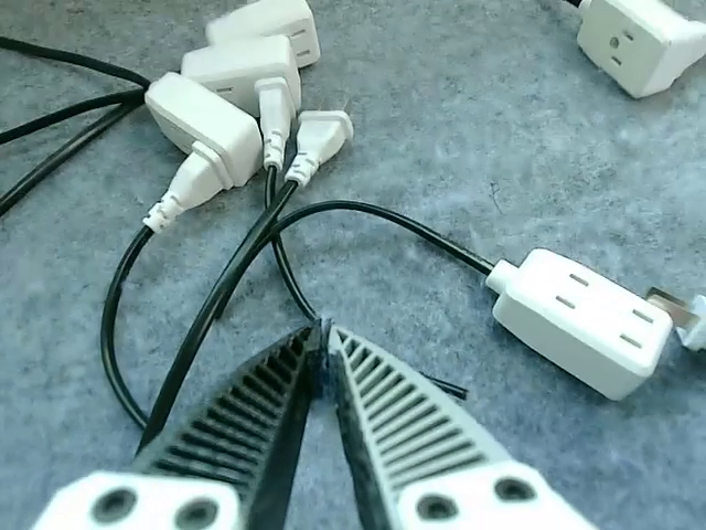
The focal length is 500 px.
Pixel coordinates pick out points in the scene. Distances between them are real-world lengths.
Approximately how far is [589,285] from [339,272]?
0.285 feet

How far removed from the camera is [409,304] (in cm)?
18.2

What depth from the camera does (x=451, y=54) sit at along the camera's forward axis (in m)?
0.25

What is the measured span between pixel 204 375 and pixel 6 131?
0.16m

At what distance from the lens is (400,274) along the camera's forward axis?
0.19 metres

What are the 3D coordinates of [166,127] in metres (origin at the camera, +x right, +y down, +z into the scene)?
(-0.079, -0.057, 0.211)

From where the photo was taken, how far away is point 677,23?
0.677 feet

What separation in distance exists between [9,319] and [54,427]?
5.0cm

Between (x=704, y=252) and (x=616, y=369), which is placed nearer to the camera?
(x=616, y=369)

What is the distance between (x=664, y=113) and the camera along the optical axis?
0.22 meters

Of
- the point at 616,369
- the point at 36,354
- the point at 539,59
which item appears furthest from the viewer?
the point at 539,59

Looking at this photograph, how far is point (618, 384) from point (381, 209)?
0.329ft

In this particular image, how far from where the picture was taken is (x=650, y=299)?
16.9cm

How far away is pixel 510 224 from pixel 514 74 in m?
0.09

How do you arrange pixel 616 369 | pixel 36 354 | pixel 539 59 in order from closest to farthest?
pixel 616 369, pixel 36 354, pixel 539 59

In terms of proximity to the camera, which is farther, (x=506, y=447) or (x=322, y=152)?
(x=322, y=152)

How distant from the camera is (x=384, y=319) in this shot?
180 millimetres

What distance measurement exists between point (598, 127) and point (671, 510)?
0.15 m

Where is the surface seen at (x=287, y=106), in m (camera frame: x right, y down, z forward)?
(-0.028, -0.067, 0.213)

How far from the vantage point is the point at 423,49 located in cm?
25.1

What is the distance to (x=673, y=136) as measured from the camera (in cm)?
21.4

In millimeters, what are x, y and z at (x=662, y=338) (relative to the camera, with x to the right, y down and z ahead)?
(93, 22, 151)

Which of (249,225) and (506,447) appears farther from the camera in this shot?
(249,225)
